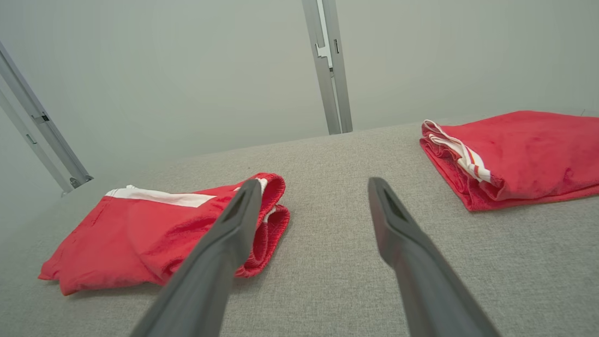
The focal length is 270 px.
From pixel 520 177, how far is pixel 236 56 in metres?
0.709

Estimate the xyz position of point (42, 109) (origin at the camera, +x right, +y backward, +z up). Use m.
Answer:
(-0.886, -0.916, 0.204)

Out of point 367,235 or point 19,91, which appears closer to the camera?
point 367,235

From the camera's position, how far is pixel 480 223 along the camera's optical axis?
24.7cm

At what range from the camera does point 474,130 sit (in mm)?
350

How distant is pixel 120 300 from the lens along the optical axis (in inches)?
10.94

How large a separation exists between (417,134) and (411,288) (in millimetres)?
401

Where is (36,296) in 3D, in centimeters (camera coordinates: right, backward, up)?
(-31.5, -31.6, -15.4)

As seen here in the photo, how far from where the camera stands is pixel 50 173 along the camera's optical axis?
2.981ft

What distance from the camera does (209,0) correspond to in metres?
0.683

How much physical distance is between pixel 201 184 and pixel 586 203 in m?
0.472

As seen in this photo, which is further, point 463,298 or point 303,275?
point 303,275

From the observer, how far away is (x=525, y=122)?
0.332 meters

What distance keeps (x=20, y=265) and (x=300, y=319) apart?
1.425 feet

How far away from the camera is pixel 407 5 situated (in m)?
0.621

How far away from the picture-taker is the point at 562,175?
24.1 cm

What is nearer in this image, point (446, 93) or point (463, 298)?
point (463, 298)

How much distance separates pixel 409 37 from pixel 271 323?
694mm

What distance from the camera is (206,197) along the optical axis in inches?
13.11

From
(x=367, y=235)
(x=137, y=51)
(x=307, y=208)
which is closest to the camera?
(x=367, y=235)

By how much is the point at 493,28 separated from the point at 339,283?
0.721 meters

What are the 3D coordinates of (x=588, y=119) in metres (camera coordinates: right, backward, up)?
(0.352, -0.305, 0.060)

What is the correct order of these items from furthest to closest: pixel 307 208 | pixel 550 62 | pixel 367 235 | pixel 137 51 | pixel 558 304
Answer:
1. pixel 137 51
2. pixel 550 62
3. pixel 307 208
4. pixel 367 235
5. pixel 558 304
